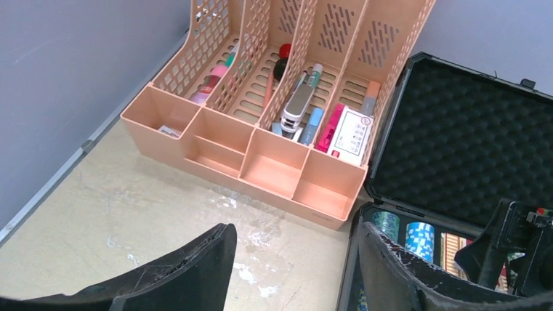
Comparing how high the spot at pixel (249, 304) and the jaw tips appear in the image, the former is lower.
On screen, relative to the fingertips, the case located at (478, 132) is higher.
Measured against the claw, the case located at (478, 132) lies right.
